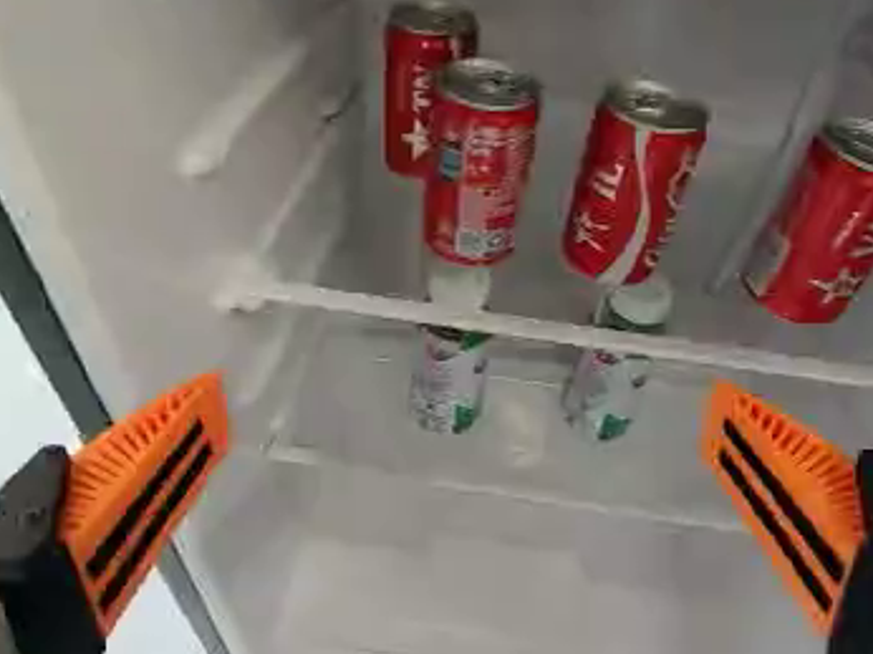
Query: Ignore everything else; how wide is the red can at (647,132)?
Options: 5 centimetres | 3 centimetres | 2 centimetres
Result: 5 centimetres
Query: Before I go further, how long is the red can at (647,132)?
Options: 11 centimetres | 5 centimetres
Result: 11 centimetres
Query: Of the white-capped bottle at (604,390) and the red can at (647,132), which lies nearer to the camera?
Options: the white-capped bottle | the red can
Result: the red can
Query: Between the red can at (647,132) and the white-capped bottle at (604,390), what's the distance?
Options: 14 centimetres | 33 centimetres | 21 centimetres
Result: 21 centimetres
